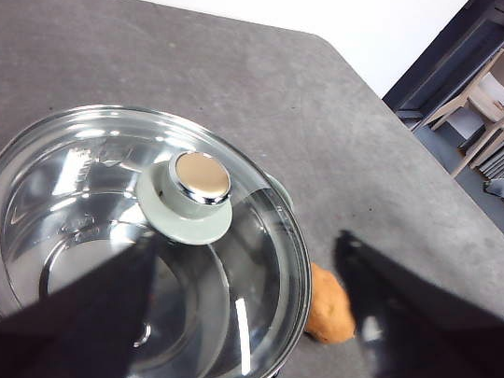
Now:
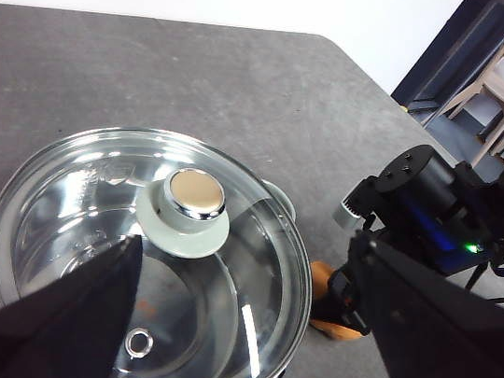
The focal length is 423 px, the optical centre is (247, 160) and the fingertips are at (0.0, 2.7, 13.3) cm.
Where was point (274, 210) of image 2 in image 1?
[274, 202]
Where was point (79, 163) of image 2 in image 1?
[78, 139]
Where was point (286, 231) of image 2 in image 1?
[284, 223]
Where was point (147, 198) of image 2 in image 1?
[149, 179]
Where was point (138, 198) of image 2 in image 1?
[138, 180]
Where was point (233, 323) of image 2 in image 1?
[225, 318]
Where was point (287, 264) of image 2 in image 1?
[285, 257]
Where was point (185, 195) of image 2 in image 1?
[191, 178]
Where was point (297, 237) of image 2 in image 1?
[296, 230]
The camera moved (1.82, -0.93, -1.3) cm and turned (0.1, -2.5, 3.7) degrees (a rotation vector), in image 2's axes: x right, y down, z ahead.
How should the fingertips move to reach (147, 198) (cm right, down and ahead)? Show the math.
In image 1: (149, 179)
Lens distortion: small
With the camera's turn undone = (149, 179) rotated by (-0.1, 2.5, -3.7) degrees = (170, 185)
Shift in x = 170 - 147 = 23 px
Pixels from centre = 170 - 247 = -77 px
Depth = (focal length * move right - pixels from centre * move ahead) / shift = (423 * 1.82 - (-77) * (-1.3)) / 23 = (769.86 - 100.1) / 23 = 669.76 / 23 = 29.1 cm
Right of the camera = (x - centre x) * depth / focal length = (147 - 247) * 29.1 / 423 = -6.9 cm
Down from the camera = (y - centre y) * depth / focal length = (198 - 160) * 29.1 / 423 = 2.6 cm
From the fingertips = (right, down, depth) - fingertips = (-6.9, 2.6, 29.1) - (0.0, 2.7, 13.3) = (-6.9, -0.1, 15.8) cm
Between the fingers? no
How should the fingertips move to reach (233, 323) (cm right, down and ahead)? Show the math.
In image 1: (225, 318)
Lens distortion: small
With the camera's turn undone = (225, 318) rotated by (-0.1, 2.5, -3.7) degrees = (254, 319)
Shift in x = 254 - 233 = 21 px
Pixels from centre = 254 - 247 = 7 px
Depth = (focal length * move right - pixels from centre * move ahead) / shift = (423 * 1.82 - 7 * (-1.3)) / 21 = (769.86 - (-9.1)) / 21 = 778.96 / 21 = 37.1 cm
Right of the camera = (x - centre x) * depth / focal length = (233 - 247) * 37.1 / 423 = -1.2 cm
Down from the camera = (y - centre y) * depth / focal length = (323 - 160) * 37.1 / 423 = 14.3 cm
From the fingertips = (right, down, depth) - fingertips = (-1.2, 14.3, 37.1) - (0.0, 2.7, 13.3) = (-1.2, 11.6, 23.8) cm
Between the fingers? no
